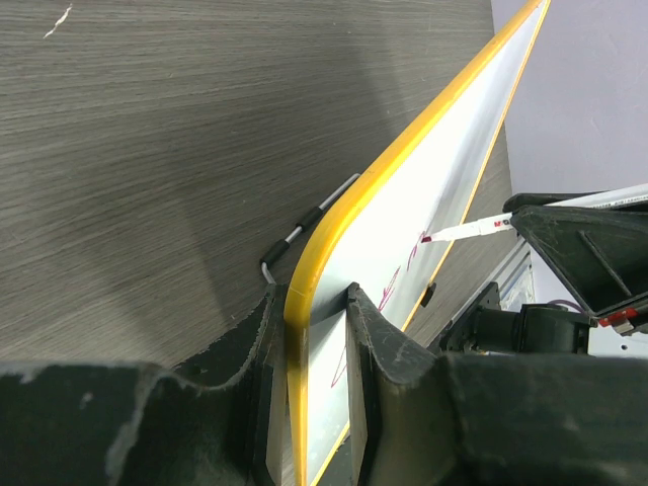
Operator: What's the straight distance from the spot at (353, 352) over to the spot at (166, 231)?
1: 0.335 m 2: 0.177 m
Robot: 2
Operator: Depth to the spot at (415, 274), please.
1: 0.289 m 2: 0.428 m 3: 0.633 m 4: 0.196 m
Robot: 1
Operator: Estimate depth: the spot at (116, 115).
1: 0.100 m 2: 0.066 m 3: 0.150 m 4: 0.226 m
Robot: 4
Operator: Calculate the distance from the spot at (166, 401) to the spot at (370, 104).
1: 0.209 m 2: 0.108 m 3: 0.056 m 4: 0.403 m
Robot: 4
Operator: distance camera the spot at (166, 231)
1: 0.249 m 2: 0.140 m
Robot: 1
Operator: Report the depth difference of the spot at (491, 260) with respect to the spot at (370, 104).
1: 0.252 m 2: 0.412 m 3: 0.095 m 4: 0.154 m
Robot: 1
Operator: is the spot at (353, 352) nearer to camera compared to the spot at (166, 401)
1: No 2: Yes
Robot: 1
